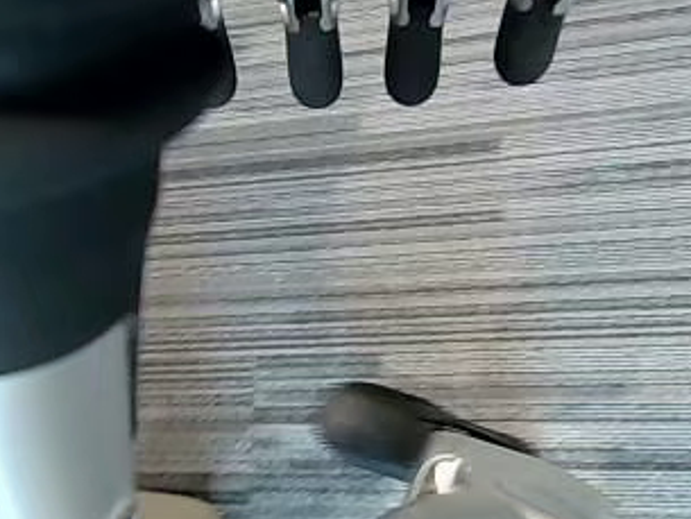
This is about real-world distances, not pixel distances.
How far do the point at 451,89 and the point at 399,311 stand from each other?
7.84 inches

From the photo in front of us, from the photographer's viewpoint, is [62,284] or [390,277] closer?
[62,284]

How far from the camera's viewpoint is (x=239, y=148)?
2.123 feet

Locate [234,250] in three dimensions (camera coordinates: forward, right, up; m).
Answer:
(0.626, -0.099, 0.008)

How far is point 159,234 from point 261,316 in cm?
12.6

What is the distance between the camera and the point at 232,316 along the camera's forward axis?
2.014ft

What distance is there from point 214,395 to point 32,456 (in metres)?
0.552

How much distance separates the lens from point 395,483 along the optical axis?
0.569m

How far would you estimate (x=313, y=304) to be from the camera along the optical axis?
0.605m

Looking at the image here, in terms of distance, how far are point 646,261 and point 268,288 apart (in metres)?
0.300

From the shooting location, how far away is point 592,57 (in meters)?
0.615

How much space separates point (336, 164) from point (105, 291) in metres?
0.574

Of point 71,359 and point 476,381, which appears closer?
point 71,359

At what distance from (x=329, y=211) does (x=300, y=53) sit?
0.440m

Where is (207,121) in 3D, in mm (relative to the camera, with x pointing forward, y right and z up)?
(659, -130, 130)

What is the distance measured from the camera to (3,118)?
0.047m

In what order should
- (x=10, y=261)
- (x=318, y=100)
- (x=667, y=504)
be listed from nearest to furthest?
(x=10, y=261), (x=318, y=100), (x=667, y=504)

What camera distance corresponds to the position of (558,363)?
57.1 centimetres

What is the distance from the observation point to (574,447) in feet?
1.831

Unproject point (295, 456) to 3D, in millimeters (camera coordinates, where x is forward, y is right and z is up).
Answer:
(581, -41, -159)

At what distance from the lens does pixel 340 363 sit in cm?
59.2

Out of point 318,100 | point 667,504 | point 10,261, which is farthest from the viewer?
point 667,504
